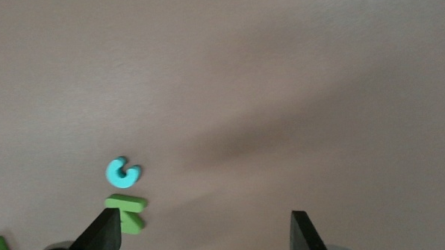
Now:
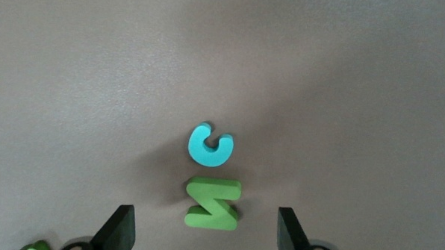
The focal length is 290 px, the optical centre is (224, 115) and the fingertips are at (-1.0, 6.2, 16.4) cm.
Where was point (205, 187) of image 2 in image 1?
[117, 202]
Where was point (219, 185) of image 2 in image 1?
[127, 201]
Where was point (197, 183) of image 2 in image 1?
[111, 199]
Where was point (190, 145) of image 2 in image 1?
[107, 172]
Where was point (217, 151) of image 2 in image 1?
[126, 177]
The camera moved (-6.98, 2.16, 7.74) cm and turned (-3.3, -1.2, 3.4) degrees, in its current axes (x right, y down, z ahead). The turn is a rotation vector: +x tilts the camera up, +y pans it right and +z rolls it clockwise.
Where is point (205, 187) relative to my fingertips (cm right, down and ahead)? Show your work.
Match in image 1: (117, 202)
Lens distortion: small
With the camera's turn undone = (117, 202) rotated by (3.3, 1.2, -3.4) degrees = (130, 189)
Shift in x = 130 − 205 = -75 px
Pixels from centre = 130 − 224 = -94 px
Depth = (focal length × move right − pixels from centre × move ahead) ÷ shift = (290 × (-6.98) − (-94) × 7.74) ÷ (-75) = (-2024.2 − (-727.56)) ÷ (-75) = -1296.64 ÷ (-75) = 17.3 cm
Right of the camera = (x − centre x) × depth ÷ focal length = (205 − 224) × 17.3 ÷ 290 = -1.1 cm
Down from the camera = (y − centre y) × depth ÷ focal length = (187 − 115) × 17.3 ÷ 290 = 4.3 cm
From the fingertips = (right, down, depth) − fingertips = (-1.1, 4.3, 17.3) − (-1.0, 6.2, 16.4) = (-0.1, -1.9, 0.9) cm
Would closing now pinch that exact spot? no
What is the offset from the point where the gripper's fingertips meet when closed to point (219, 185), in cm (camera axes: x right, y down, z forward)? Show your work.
Match in image 1: (127, 201)
Lens distortion: small
With the camera's turn undone = (127, 201) rotated by (3.3, 1.2, -3.4) degrees = (140, 188)
Shift in x = 140 − 219 = -79 px
Pixels from centre = 140 − 224 = -84 px
Depth = (focal length × move right − pixels from centre × move ahead) ÷ shift = (290 × (-6.98) − (-84) × 7.74) ÷ (-79) = (-2024.2 − (-650.16)) ÷ (-79) = -1374.04 ÷ (-79) = 17.4 cm
Right of the camera = (x − centre x) × depth ÷ focal length = (219 − 224) × 17.4 ÷ 290 = -0.3 cm
Down from the camera = (y − centre y) × depth ÷ focal length = (185 − 115) × 17.4 ÷ 290 = 4.2 cm
From the fingertips = (right, down, depth) − fingertips = (-0.3, 4.2, 17.4) − (-1.0, 6.2, 16.4) = (0.7, -2.0, 1.0) cm
Would closing now pinch that exact spot? no
